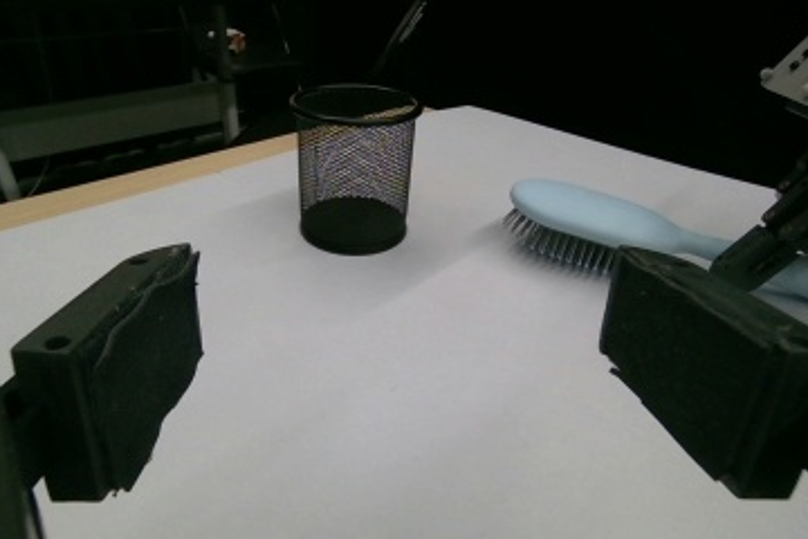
What is the true length of the cup, not its size in pixels? Reply in plain English.
The real-world length of the cup comes to approximately 4.9 inches.
how wide is the cup, more than 1.3 inches? (Y/N)
Y
How distant is the brush located at (589,225) from the cup located at (355,169)? Reply in plain English.
The segment joining the cup and the brush has a length of 6.4 inches.
Camera-to-brush range? Reply in plain English.
Measured from the camera, the brush is 12.9 inches away.
